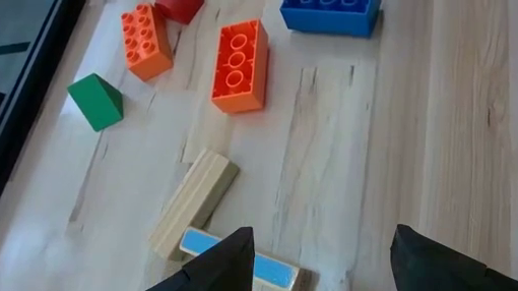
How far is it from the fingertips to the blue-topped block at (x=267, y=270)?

7.2 centimeters

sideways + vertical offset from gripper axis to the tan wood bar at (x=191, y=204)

left 7.5 centimeters and down 2.8 centimeters

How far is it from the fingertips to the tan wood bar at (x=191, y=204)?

12.8 centimeters

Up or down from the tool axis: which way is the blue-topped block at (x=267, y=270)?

down

